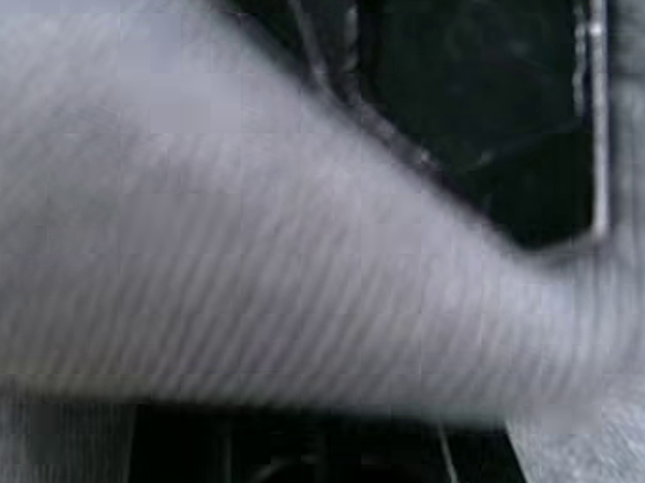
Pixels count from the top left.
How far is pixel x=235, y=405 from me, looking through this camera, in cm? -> Estimated at 6.0 cm.
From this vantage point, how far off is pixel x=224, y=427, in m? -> Around 0.060 m.
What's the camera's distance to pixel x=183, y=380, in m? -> Its depth is about 0.054 m.
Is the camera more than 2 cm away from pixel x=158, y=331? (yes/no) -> yes
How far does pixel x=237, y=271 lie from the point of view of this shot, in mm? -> 50 mm.
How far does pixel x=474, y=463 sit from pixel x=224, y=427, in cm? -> Roughly 2.0 cm in a straight line.
